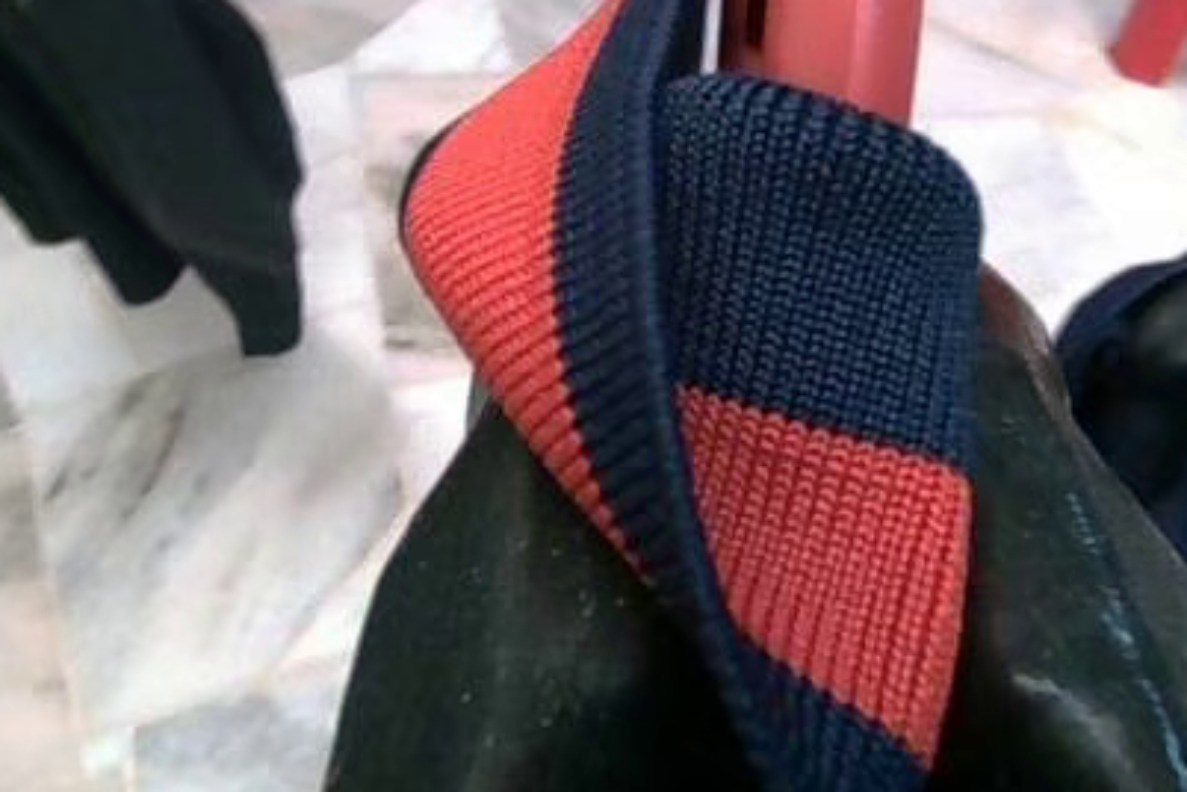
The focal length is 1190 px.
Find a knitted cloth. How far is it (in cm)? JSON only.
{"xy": [701, 282], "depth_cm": 5.9}
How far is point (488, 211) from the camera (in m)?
0.066
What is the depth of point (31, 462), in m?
1.023
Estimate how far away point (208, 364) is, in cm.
104.4
